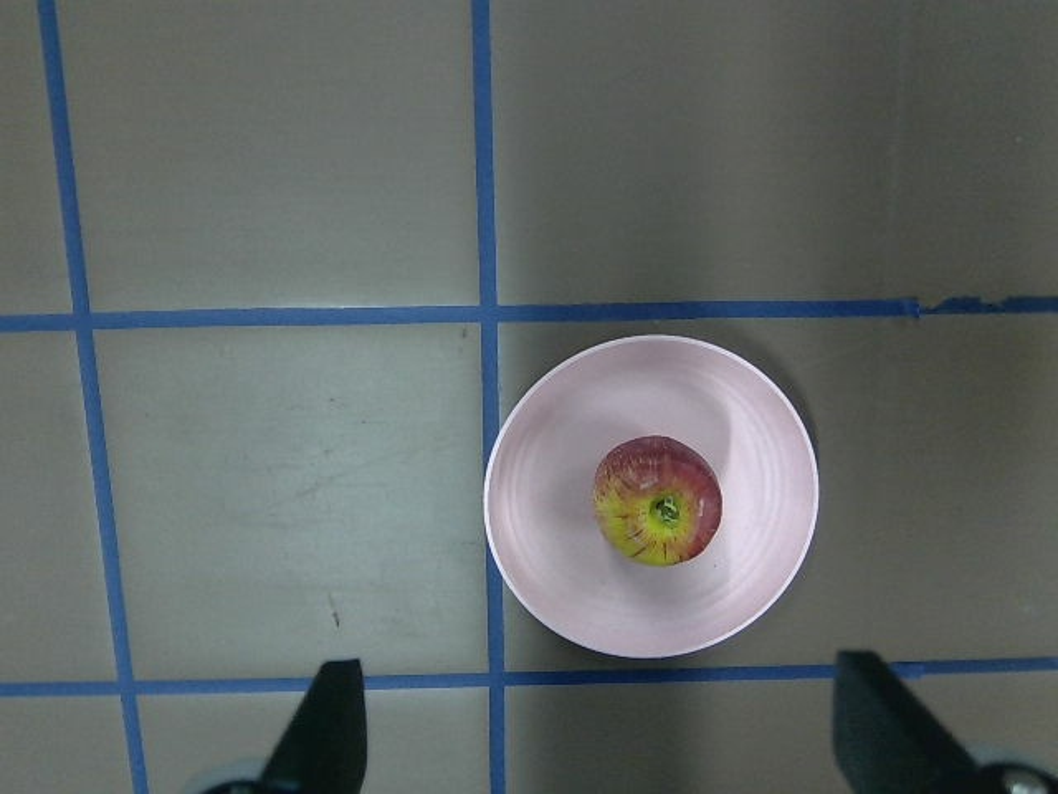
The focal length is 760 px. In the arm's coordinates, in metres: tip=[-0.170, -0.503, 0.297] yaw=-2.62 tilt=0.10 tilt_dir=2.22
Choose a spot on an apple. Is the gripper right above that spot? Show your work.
Apple: at (658, 503)
Spot straight below the gripper: (548, 396)
Gap right in the image ≈ 0.058 m
Gap up in the image ≈ -0.048 m
Image right, in the arm's axes = (cos(yaw), sin(yaw)) = (cos(-2.62), sin(-2.62)) = (-0.867, -0.498)
Image up, in the arm's axes = (-sin(yaw), cos(yaw)) = (0.498, -0.867)
Move = gap right · image right + gap up · image up = 0.058 · (-0.867, -0.498) + (-0.048) · (0.498, -0.867) = (-0.074, 0.013) m
Target = tip + move = (-0.170, -0.503) + (-0.074, 0.013) = (-0.244, -0.490) m
Length of the move = √((-0.074)² + 0.013²) = 0.075 m
Lined up (within 0.02 m)? 0.075 ≥ 0.02, so no
